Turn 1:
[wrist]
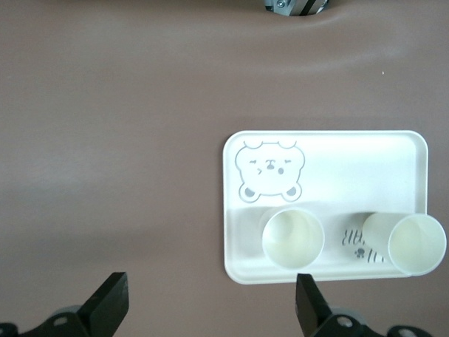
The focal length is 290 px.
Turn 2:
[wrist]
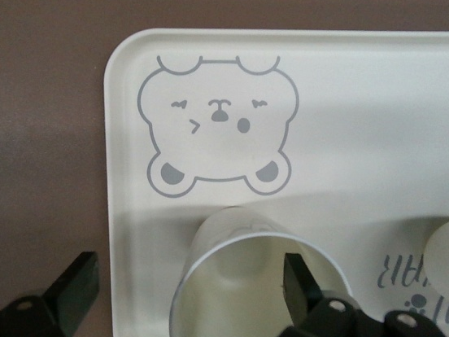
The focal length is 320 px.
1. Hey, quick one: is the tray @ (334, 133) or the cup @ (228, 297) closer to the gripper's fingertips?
the cup
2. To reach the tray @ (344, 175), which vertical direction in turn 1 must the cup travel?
up
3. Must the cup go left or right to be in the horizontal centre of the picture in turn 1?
left
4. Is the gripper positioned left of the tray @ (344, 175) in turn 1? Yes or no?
yes
